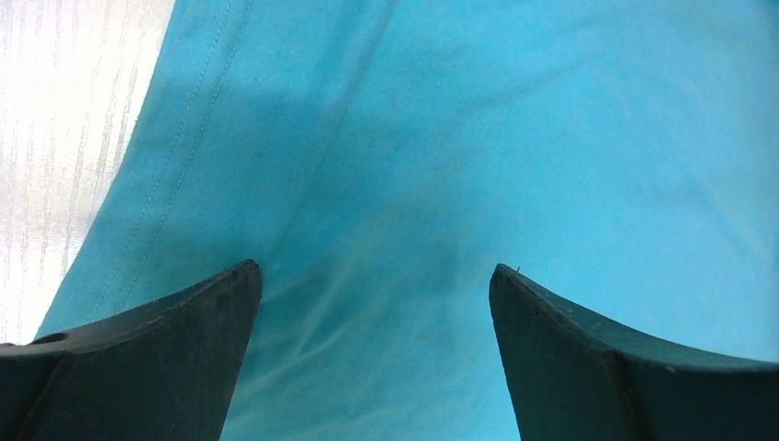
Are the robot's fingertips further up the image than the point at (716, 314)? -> yes
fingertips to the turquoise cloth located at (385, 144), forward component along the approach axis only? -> 4.8 centimetres
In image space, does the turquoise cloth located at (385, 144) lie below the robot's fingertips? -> no
